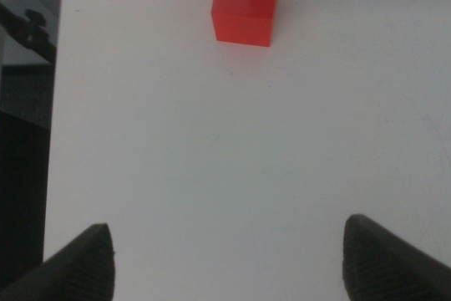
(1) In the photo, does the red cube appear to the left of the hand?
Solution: no
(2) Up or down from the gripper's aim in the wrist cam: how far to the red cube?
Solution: up: 5.8 cm
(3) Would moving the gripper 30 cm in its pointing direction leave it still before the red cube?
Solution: no
